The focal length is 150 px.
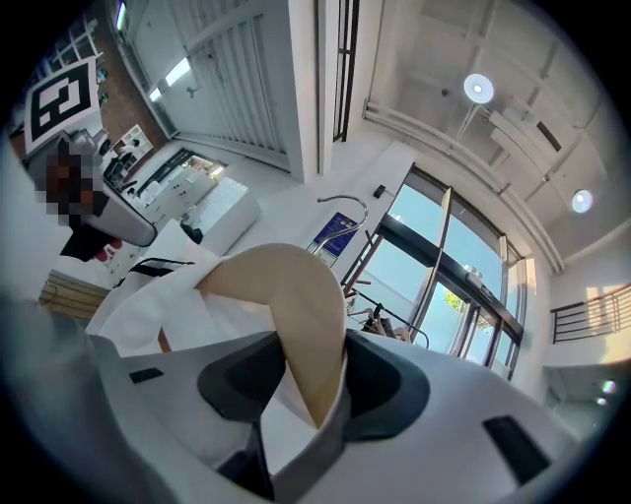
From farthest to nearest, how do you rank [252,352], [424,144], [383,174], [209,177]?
[424,144]
[383,174]
[209,177]
[252,352]

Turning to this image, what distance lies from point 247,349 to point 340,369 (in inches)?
2.06

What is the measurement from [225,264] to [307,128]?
1.682m

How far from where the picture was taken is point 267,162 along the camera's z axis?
6.300 ft

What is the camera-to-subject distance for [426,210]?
2.194 meters

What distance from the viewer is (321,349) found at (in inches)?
3.06

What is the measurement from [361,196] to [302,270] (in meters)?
1.838

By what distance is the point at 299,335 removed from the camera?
0.084m

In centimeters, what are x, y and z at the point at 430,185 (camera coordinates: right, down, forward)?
(240.3, -145.9, 250.6)

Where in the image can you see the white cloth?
[167, 305]

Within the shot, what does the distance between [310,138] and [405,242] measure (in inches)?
68.21

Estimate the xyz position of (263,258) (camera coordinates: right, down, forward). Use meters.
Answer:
(-0.038, 0.003, 0.104)

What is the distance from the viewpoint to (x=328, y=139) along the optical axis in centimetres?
145.4

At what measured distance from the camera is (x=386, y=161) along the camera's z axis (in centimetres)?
201.1

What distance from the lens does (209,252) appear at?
1.171 meters

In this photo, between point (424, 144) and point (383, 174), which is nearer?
point (383, 174)

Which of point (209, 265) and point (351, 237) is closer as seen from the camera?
point (209, 265)

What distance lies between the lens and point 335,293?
9.1cm
